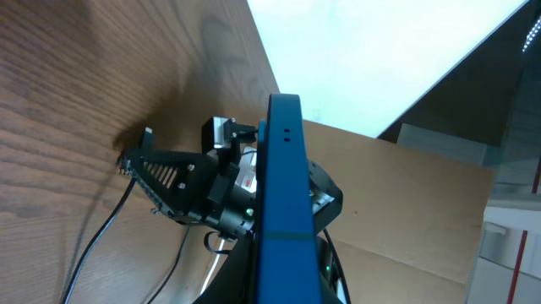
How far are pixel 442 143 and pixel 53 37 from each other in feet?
11.46

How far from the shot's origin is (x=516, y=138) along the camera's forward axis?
281.8cm

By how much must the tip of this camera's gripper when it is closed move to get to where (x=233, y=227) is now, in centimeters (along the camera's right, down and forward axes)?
(-4.1, 4.7, 20.0)

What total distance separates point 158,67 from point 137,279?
0.959ft

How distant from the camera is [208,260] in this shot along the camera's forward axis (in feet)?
2.22

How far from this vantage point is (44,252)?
22.7 cm

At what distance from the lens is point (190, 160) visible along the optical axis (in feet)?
0.90

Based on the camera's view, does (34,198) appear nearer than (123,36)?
Yes

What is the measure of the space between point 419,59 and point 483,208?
0.73 m

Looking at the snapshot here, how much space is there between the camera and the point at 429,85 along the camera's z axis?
0.55 meters

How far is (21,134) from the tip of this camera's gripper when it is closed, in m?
0.20

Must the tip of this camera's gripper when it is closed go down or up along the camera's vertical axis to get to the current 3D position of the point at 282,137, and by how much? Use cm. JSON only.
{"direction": "up", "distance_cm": 3.9}

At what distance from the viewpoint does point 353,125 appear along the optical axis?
3.203 feet

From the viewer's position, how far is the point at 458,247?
920 mm

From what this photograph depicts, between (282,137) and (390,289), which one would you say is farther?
(390,289)

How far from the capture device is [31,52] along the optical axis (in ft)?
0.57

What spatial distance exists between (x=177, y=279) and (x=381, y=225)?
734 mm

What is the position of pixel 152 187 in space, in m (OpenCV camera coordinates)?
(-0.113, 0.034, 0.258)

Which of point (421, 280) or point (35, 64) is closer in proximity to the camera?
point (35, 64)

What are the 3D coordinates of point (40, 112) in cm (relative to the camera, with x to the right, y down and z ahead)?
(-16.3, -2.8, 19.1)

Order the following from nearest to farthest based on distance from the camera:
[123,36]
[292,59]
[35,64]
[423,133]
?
[35,64], [123,36], [292,59], [423,133]

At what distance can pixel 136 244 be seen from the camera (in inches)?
13.90

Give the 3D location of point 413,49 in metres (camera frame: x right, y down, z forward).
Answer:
(0.233, -0.171, 0.451)

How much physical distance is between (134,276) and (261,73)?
471 millimetres

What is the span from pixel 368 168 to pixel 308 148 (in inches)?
9.44

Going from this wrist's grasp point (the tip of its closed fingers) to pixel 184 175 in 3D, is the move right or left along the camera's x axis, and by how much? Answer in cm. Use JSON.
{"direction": "left", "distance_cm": 8.7}

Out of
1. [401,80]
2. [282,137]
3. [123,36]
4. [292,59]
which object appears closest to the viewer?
[282,137]
